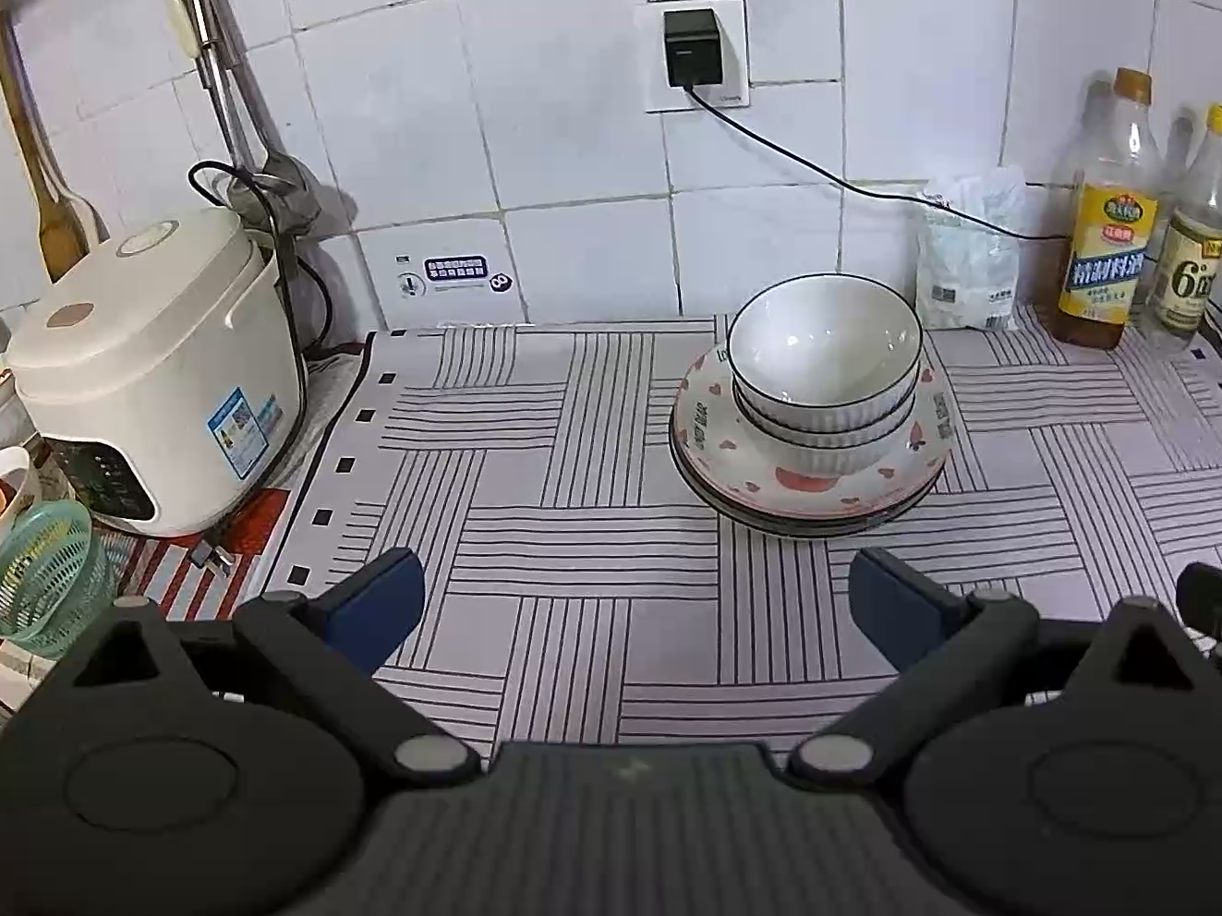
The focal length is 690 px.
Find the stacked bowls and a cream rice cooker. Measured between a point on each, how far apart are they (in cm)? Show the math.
Stacked bowls: pixel (824, 368), depth ≈ 42.7 cm
Cream rice cooker: pixel (160, 368), depth ≈ 40.1 cm
Offset across the image ≈ 45.2 cm
Depth offset = 42.7 - 40.1 = 2.6 cm
Total distance = √(offset across the image² + depth offset²) = √(45.2² + 2.6²) = 45.3 cm
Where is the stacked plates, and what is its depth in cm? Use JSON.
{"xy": [805, 478], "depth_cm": 44.5}
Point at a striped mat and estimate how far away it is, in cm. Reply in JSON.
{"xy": [527, 471], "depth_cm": 51.1}
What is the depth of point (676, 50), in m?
0.413
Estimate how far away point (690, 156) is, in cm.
54.1
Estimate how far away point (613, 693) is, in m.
0.369
